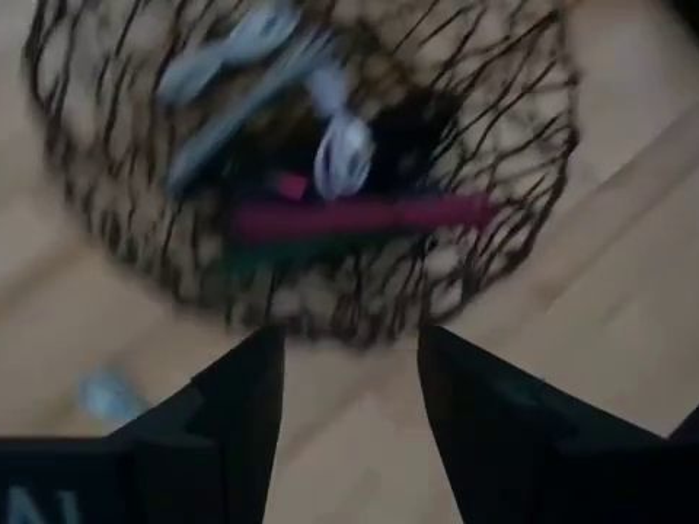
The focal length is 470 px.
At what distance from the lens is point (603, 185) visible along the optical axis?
1.393ft

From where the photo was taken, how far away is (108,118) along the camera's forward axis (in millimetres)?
337

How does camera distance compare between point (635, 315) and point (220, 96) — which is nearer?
point (220, 96)

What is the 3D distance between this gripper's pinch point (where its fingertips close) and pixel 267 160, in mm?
239

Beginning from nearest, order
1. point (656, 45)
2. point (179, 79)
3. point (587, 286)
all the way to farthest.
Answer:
1. point (179, 79)
2. point (587, 286)
3. point (656, 45)

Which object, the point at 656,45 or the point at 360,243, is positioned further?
the point at 656,45

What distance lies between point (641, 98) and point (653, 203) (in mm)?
96

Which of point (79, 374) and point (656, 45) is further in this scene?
point (656, 45)

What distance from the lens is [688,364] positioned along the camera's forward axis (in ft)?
1.401

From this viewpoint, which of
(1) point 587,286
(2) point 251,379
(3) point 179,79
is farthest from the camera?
(1) point 587,286

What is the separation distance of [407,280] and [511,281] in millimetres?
90

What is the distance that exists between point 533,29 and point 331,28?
184 millimetres

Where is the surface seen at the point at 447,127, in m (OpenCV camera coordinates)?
(0.078, -0.109, 0.388)

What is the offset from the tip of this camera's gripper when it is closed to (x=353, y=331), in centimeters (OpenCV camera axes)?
(0.0, 3.3, 25.3)

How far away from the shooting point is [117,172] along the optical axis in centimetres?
33.5

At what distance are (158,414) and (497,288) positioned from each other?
0.361m

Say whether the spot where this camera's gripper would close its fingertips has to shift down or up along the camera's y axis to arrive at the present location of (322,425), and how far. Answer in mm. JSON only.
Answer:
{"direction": "down", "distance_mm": 103}

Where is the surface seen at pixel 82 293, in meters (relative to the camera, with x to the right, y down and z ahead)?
(-0.191, 0.022, 0.321)

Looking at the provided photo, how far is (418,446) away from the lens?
14.43 inches

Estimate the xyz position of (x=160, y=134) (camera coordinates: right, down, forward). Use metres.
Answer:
(-0.142, -0.096, 0.345)

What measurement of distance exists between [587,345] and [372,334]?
7.33 inches

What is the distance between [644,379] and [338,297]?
27.5 centimetres

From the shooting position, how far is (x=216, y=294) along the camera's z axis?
34.2cm

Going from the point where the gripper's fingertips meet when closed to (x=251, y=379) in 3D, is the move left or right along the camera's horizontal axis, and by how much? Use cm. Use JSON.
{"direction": "left", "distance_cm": 1.8}

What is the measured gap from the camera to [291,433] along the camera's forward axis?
0.345 metres

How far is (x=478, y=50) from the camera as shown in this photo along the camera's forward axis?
16.16 inches

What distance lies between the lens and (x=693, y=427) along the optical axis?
0.422 metres
